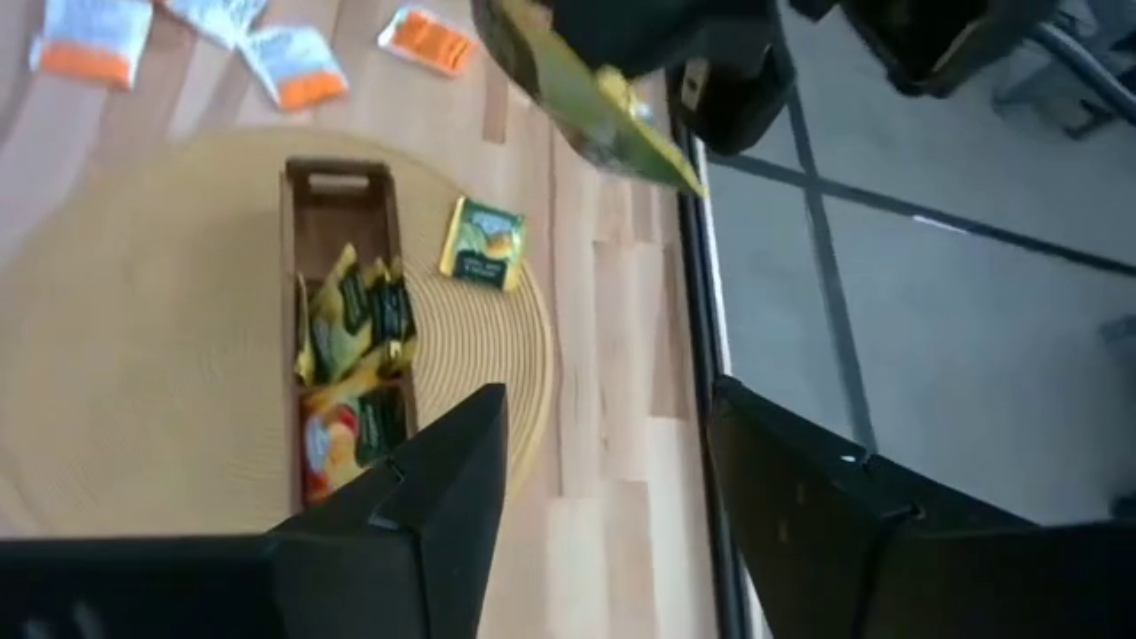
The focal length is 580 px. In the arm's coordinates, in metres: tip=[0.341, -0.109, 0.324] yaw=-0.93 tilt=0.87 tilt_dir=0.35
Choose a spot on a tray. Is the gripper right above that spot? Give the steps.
Tray: pixel (334, 178)
Spot straight below the gripper: (422, 544)
Gap right in the image ≈ -0.097 m
Gap up in the image ≈ 0.238 m
Image right, in the arm's axes = (cos(yaw), sin(yaw)) = (cos(-0.93), sin(-0.93)) = (0.598, -0.802)
Image up, in the arm's axes = (-sin(yaw), cos(yaw)) = (0.802, 0.598)
Move = gap right * image right + gap up * image up = -0.097 * (0.598, -0.802) + 0.238 * (0.802, 0.598) = (0.133, 0.220) m
New position = tip + move = (0.341, -0.109) + (0.133, 0.220) = (0.474, 0.111) m
Distance to move = sqrt(0.133^2 + 0.220^2) = 0.257 m
Lined up (within 0.02 m)? 0.257 >= 0.02, so no
